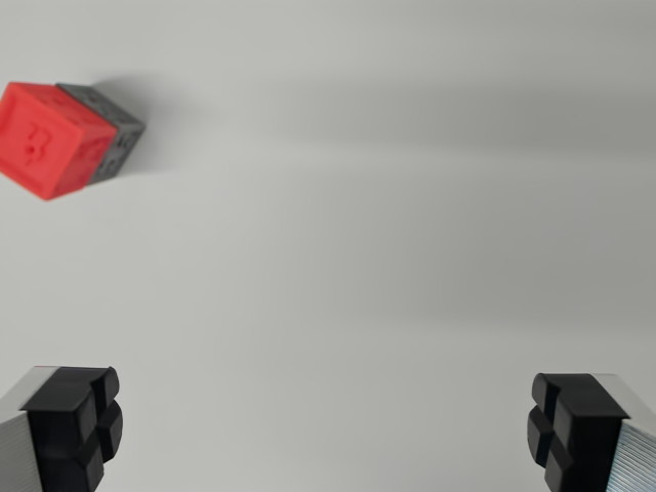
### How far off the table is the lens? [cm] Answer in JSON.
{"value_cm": 43.9}

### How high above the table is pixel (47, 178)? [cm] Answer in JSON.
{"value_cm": 10.5}

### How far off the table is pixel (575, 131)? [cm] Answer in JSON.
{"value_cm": 0.0}

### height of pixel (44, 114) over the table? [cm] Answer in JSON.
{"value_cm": 10.1}

